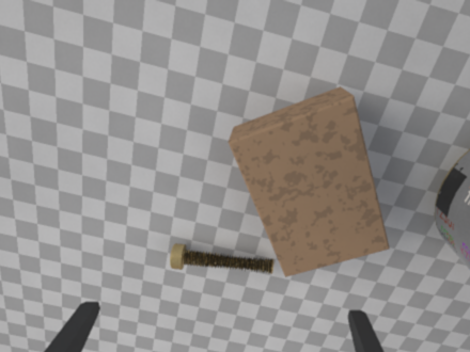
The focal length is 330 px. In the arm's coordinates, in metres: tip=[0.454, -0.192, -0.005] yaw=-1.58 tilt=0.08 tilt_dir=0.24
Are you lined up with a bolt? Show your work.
Bolt: pixel (216, 260)
Spot straight below the gripper: (234, 240)
Offset right in the image ≈ -0.008 m
Offset up in the image ≈ -0.006 m
Image right, in the arm's axes = (cos(yaw), sin(yaw)) = (cos(-1.58), sin(-1.58)) = (-0.009, -1.000)
Image up, in the arm's axes = (-sin(yaw), cos(yaw)) = (1.000, -0.009)
Move = offset right · image right + offset up · image up = -0.008 · (-0.009, -1.000) + (-0.006) · (1.000, -0.009) = (-0.006, 0.008) m
New position = tip + move = (0.454, -0.192) + (-0.006, 0.008) = (0.448, -0.184) m
Distance to move = √((-0.006)² + 0.008²) = 0.010 m
Lined up (within 0.02 m)? 0.010 < 0.02, so yes
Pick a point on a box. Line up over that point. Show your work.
Box: pixel (312, 181)
Spot straight below the gripper: (234, 240)
Offset right in the image ≈ 0.031 m
Offset up in the image ≈ 0.043 m
Image right, in the arm's axes = (cos(yaw), sin(yaw)) = (cos(-1.58), sin(-1.58)) = (-0.009, -1.000)
Image up, in the arm's axes = (-sin(yaw), cos(yaw)) = (1.000, -0.009)
Move = offset right · image right + offset up · image up = 0.031 · (-0.009, -1.000) + 0.043 · (1.000, -0.009) = (0.043, -0.031) m
New position = tip + move = (0.454, -0.192) + (0.043, -0.031) = (0.497, -0.223) m
Distance to move = √(0.043² + (-0.031)²) = 0.053 m
Lined up already (within 0.02 m)? 0.053 ≥ 0.02, so no
